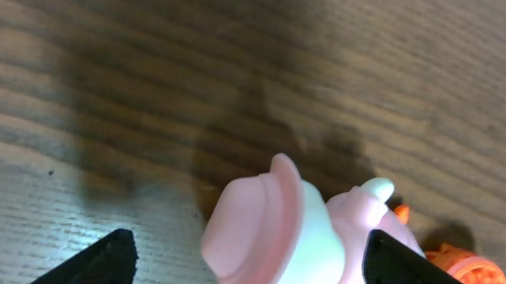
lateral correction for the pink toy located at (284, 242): right
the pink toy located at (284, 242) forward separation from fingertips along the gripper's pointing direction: 0.008m
